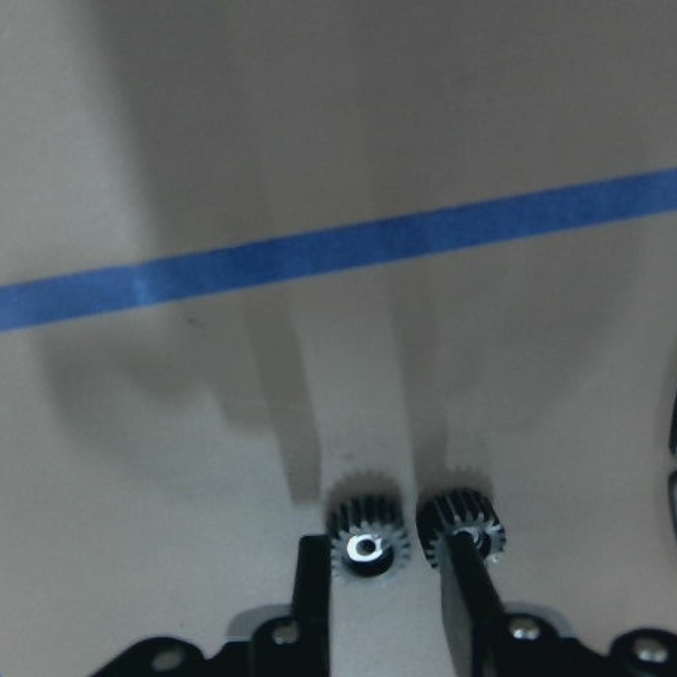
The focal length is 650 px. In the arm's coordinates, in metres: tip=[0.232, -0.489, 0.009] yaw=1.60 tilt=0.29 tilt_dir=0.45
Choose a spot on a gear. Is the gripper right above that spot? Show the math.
Gear: at (459, 511)
Spot straight below the gripper: (378, 548)
Gap right in the image: about 0.021 m
Gap up in the image: about 0.010 m
Image right, in the arm's axes = (cos(yaw), sin(yaw)) = (cos(1.60), sin(1.60)) = (-0.029, 1.000)
Image up, in the arm's axes = (-sin(yaw), cos(yaw)) = (-1.000, -0.029)
Move = gap right * image right + gap up * image up = 0.021 * (-0.029, 1.000) + 0.010 * (-1.000, -0.029) = (-0.011, 0.021) m
Target = tip + move = (0.232, -0.489) + (-0.011, 0.021) = (0.221, -0.468) m
Length of the move = sqrt((-0.011)^2 + 0.021^2) = 0.024 m
Lined up (within 0.02 m)? 0.024 >= 0.02, so no
